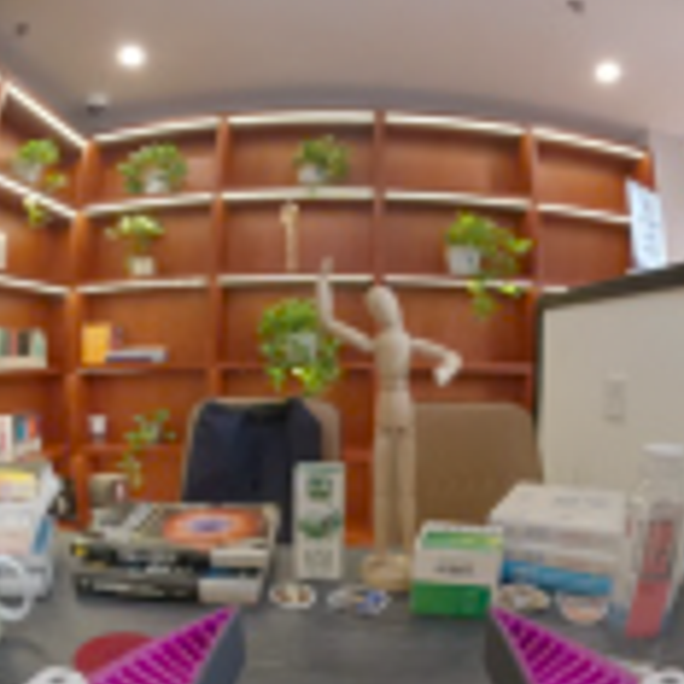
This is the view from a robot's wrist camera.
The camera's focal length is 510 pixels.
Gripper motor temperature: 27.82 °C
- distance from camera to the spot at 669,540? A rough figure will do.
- about 0.3 meters
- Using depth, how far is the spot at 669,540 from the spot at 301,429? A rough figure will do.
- about 0.9 meters
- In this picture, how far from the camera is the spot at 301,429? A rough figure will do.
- about 1.1 meters
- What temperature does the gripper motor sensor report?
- 27.82 °C
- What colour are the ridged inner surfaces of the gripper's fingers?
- The ridged inner surfaces are bright magenta.
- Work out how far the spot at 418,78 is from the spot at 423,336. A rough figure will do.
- about 1.3 meters
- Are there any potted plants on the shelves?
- Yes, there are several.
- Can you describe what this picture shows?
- A gripper's two fingers reach over a dark desk holding boxes, books and a jointed mannequin figure, with chairs and a large set of shelves behind it.
